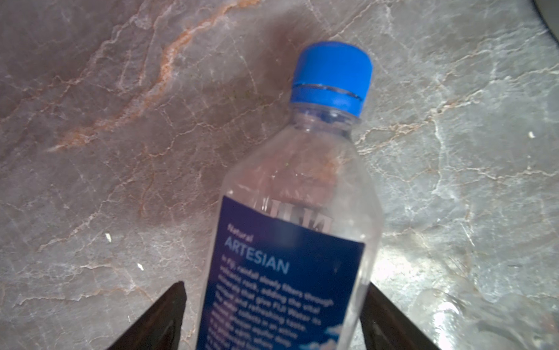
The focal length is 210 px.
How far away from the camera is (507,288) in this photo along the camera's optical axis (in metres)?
0.131

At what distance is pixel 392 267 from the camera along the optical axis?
0.434ft

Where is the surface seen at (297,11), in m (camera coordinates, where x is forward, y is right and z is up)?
(0.114, 0.009, 0.084)

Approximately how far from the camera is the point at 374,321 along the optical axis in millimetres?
82

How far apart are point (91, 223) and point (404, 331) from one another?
0.606ft

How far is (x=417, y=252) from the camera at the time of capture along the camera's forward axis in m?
0.130

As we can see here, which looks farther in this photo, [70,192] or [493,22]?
[70,192]

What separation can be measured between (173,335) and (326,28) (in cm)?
15.5

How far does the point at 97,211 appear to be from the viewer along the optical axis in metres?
0.137

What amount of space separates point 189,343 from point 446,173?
0.199 m

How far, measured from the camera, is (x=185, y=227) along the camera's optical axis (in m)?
0.136

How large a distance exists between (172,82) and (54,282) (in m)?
0.164

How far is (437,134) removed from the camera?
12.0 cm

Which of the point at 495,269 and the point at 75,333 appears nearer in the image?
the point at 495,269

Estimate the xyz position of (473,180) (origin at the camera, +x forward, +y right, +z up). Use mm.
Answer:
(123, 110, -3)

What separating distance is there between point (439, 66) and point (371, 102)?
3.8cm

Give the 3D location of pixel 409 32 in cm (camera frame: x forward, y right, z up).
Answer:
(11.3, 6.9, 7.1)

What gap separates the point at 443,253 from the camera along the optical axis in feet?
0.425

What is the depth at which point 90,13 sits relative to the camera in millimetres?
120

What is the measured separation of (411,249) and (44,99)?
249 mm

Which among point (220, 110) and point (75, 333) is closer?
point (220, 110)
